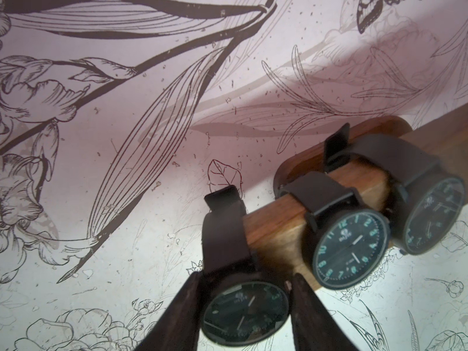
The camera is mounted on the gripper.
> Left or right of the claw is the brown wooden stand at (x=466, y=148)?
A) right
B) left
A
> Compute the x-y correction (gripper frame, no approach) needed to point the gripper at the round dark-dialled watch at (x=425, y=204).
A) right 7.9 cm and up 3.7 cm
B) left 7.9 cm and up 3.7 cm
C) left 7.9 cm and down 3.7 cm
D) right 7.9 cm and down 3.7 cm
A
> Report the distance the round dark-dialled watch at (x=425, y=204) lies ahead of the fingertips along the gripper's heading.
1.0 cm
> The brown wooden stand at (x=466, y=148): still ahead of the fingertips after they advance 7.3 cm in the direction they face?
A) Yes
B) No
B
